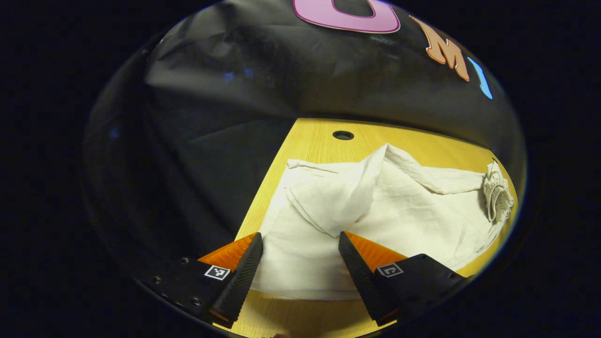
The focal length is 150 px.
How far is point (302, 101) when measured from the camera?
36.5 centimetres

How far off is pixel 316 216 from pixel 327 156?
157 millimetres

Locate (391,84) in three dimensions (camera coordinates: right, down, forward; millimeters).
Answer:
(253, -277, 290)

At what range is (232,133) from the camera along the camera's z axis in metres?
0.390

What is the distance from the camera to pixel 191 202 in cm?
43.6

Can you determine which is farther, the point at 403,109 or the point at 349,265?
the point at 403,109

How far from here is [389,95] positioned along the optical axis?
1.041 feet

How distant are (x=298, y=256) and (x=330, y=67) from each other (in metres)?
0.422

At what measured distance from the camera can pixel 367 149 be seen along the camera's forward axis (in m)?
0.298

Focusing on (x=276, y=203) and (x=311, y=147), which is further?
(x=311, y=147)

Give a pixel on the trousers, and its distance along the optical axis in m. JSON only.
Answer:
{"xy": [399, 220], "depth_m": 0.145}

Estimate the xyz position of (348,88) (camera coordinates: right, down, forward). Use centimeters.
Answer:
(12.7, -25.3, 32.5)

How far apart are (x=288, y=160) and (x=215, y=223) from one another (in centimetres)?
54.0

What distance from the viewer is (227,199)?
1.770 ft

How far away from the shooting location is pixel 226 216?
0.610m

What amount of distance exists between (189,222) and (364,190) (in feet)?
1.932

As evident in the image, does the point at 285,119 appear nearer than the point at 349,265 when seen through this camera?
No

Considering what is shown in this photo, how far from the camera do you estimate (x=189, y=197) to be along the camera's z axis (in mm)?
426
